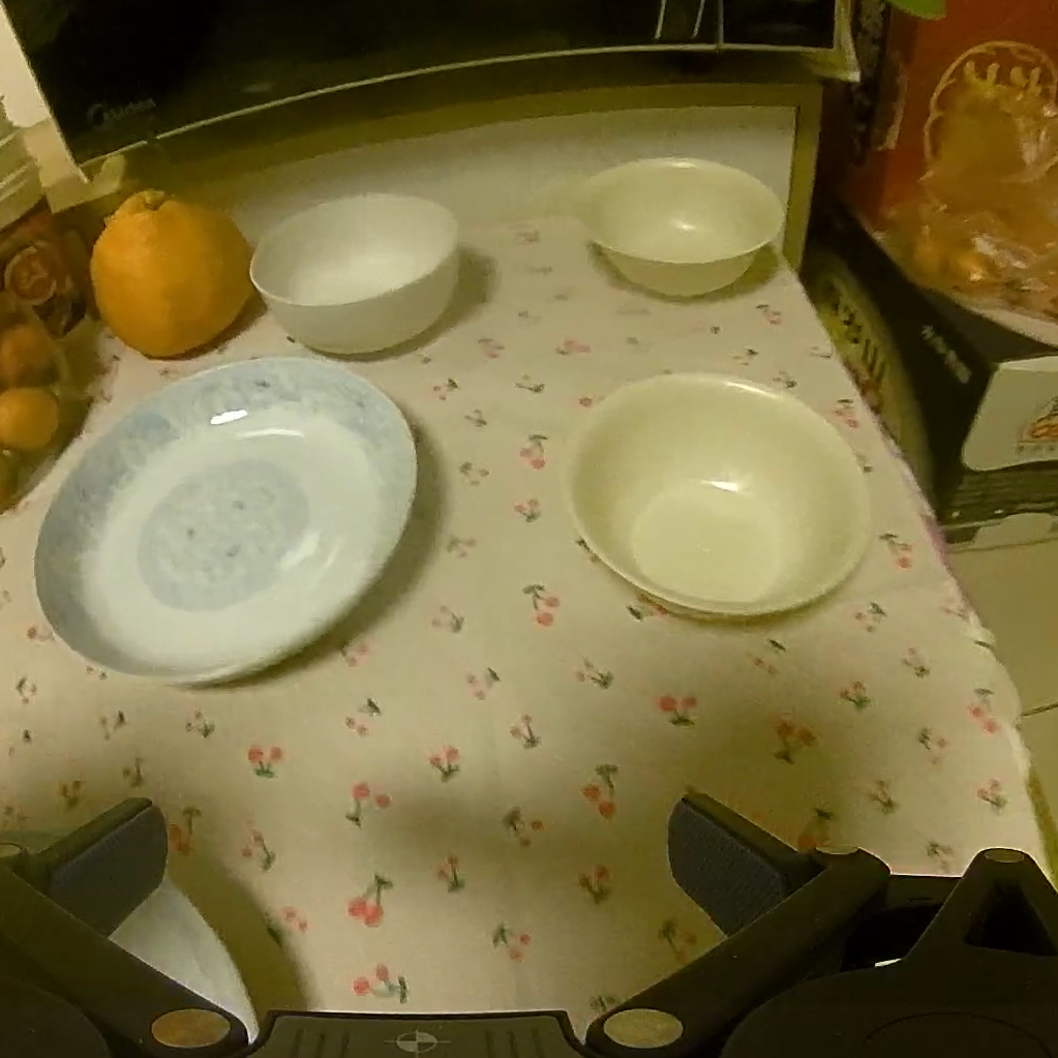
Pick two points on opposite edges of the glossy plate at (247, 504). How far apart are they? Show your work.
Real size ≈ 17.0 cm
Edges: (77, 651), (380, 392)
Size in pixels = √((380 − 77)² + (651 − 392)²) = 399 px
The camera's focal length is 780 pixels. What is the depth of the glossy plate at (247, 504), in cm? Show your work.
Distance from the camera = focal length × real size ÷ size in pixels = 780 × 17.0 ÷ 399 = 33.2 cm
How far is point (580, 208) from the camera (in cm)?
36.7
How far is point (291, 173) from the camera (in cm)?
41.3
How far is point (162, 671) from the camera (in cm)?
28.5
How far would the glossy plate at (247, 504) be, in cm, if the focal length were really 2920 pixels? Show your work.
Distance from the camera = focal length × real size ÷ size in pixels = 2920 × 17.0 ÷ 399 = 124.4 cm
